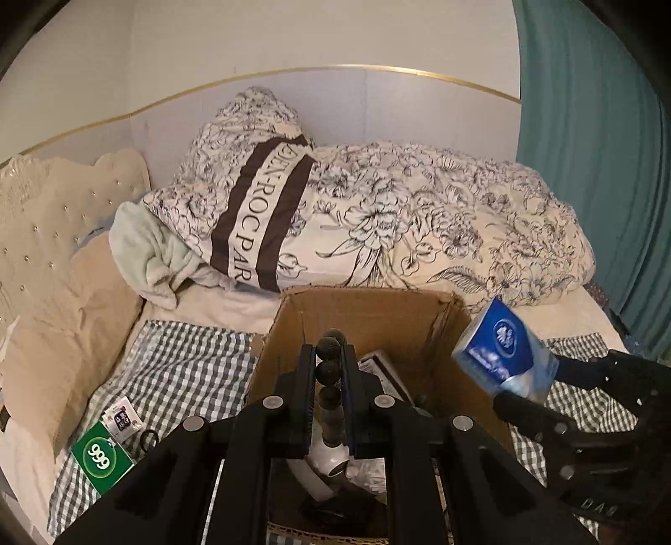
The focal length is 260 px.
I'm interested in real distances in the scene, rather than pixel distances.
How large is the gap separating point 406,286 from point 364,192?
19.6 centimetres

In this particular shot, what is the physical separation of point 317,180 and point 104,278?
1.673ft

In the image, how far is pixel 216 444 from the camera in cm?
6.1

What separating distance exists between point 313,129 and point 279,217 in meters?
0.792

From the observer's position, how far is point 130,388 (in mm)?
331

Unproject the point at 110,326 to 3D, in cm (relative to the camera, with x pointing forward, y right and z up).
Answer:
(38.1, -42.8, -7.8)

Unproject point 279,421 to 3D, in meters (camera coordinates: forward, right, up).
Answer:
(0.072, -0.014, -0.042)

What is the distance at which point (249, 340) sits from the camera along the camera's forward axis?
43.3 cm

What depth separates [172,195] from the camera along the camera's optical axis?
467 mm

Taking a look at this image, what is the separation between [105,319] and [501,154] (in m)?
1.504

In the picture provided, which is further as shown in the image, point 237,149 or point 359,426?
point 237,149

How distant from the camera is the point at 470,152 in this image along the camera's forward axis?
2.966ft

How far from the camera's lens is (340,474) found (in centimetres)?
24.0

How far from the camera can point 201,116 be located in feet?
3.161

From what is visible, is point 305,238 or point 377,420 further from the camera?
point 305,238

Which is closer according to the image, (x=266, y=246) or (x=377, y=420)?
(x=377, y=420)

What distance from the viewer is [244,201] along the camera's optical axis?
1.357 feet

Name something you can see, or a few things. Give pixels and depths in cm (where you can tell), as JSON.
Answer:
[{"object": "small white packet", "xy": [122, 419], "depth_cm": 27.6}, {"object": "teal curtain", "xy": [596, 168]}, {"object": "flowered quilt", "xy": [420, 227], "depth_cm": 44.6}, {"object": "pack", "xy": [503, 361], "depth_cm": 11.4}, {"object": "checked cloth", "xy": [180, 365], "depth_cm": 38.0}, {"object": "green packet", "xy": [101, 455]}]
